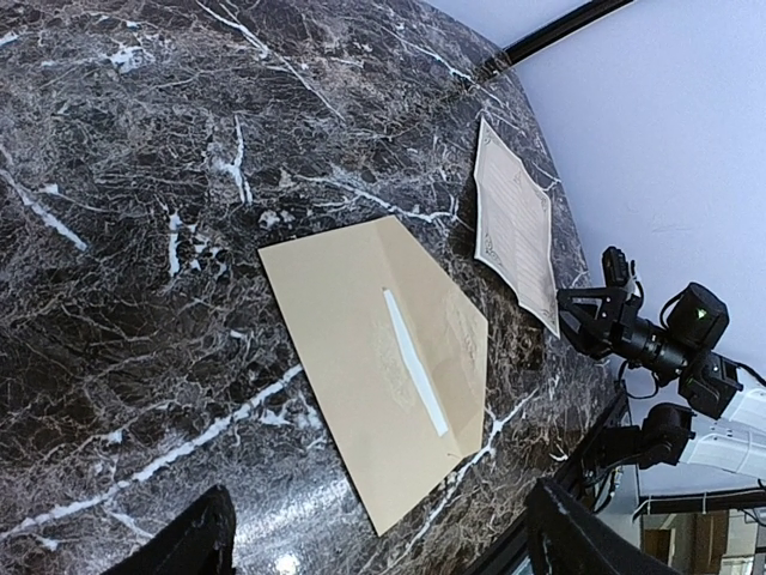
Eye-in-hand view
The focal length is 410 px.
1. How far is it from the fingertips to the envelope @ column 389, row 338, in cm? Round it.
22 centimeters
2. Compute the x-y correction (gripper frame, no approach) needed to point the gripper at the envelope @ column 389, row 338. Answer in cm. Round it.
right: 1 centimeter / down: 7 centimeters
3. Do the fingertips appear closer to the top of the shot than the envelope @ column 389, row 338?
no
